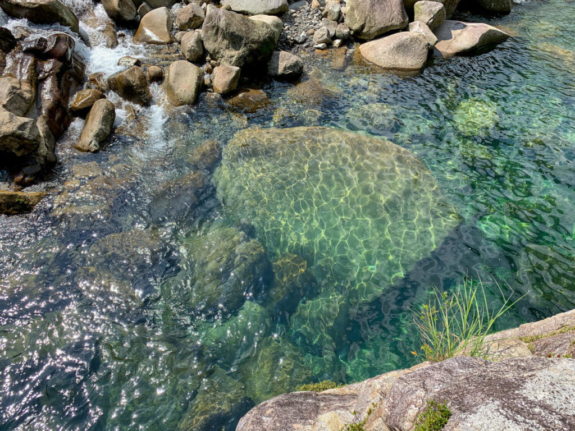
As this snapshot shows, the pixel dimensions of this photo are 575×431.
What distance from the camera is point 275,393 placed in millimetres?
4406

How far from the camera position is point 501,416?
1.94 meters

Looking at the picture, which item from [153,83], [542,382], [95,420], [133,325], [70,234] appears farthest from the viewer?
[153,83]

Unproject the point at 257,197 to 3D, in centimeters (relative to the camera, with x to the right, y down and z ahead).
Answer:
(-61, -36, 688)

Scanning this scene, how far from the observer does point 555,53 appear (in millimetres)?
12258

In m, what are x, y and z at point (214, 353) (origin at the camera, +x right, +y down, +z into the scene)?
(-1.04, 1.96, 4.76)

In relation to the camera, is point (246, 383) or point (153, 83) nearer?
point (246, 383)

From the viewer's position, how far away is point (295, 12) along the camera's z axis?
12.9 m

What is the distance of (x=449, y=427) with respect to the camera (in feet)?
6.91

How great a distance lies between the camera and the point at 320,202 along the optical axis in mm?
6742

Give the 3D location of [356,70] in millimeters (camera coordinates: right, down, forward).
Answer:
(2321, -4898, 11367)

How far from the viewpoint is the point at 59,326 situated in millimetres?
4875

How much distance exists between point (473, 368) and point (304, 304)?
3031mm

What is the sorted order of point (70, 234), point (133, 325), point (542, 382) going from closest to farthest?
point (542, 382), point (133, 325), point (70, 234)

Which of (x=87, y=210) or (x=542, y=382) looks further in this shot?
(x=87, y=210)

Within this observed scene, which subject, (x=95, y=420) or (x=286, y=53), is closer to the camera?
(x=95, y=420)

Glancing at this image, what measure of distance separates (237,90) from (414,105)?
5162 millimetres

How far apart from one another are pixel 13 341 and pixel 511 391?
19.1 feet

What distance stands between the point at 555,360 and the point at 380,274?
11.3ft

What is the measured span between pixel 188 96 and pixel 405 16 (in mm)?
8332

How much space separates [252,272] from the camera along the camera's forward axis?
5.66 metres

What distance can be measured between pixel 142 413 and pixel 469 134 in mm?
8976

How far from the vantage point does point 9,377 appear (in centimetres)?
432
